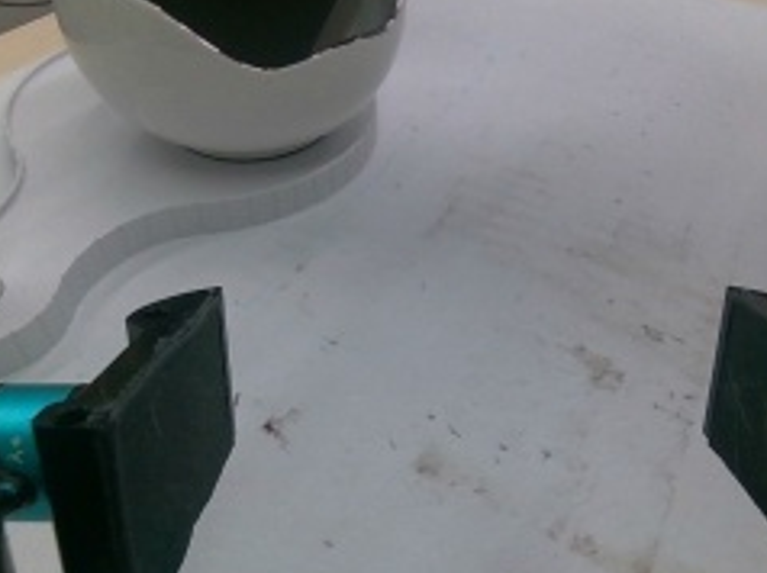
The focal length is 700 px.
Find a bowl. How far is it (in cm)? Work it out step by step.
Location: (230, 33)
Opposite edges: (69, 48), (394, 48)
Span in the image = 394 − 69 = 325 px
Actual span ≈ 11.9 cm
Distance from the camera = focal length × actual span / span in the image = 700 × 11.9 / 325 = 25.6 cm
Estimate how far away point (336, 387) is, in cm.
23.6
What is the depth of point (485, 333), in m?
0.258
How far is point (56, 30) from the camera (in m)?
0.425
